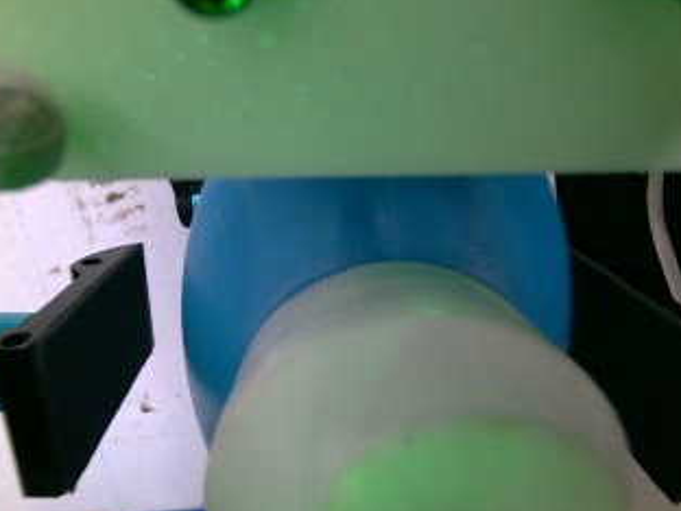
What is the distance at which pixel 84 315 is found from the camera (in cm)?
7.6

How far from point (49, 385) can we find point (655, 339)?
9.5 cm

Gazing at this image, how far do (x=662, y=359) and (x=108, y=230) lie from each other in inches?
10.46

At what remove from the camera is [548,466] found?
0.049 m

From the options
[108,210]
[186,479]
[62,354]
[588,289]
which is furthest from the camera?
[186,479]

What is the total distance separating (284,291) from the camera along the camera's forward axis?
2.86 inches

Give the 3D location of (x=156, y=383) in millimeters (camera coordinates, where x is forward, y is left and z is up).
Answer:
(290, 117, -81)

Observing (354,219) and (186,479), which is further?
(186,479)

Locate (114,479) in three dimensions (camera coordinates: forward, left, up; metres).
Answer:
(0.308, 0.153, -0.152)

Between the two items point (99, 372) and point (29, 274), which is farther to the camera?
point (29, 274)

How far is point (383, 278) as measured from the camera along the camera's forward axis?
67 mm

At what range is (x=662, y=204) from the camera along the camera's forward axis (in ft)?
1.125

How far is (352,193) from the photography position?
7.4 centimetres

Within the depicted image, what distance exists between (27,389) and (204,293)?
30mm

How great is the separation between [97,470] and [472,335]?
33.7 cm

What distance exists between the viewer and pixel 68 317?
71 mm

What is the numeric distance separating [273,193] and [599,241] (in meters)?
0.339

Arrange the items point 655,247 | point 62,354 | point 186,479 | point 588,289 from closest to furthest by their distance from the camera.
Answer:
point 62,354
point 588,289
point 186,479
point 655,247

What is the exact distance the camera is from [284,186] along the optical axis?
75 millimetres

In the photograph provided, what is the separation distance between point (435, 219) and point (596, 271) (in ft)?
0.126

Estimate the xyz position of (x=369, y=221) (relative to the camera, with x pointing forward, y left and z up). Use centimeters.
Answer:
(7.3, -0.4, 0.5)

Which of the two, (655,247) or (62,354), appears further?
(655,247)

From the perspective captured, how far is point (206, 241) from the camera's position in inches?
3.23
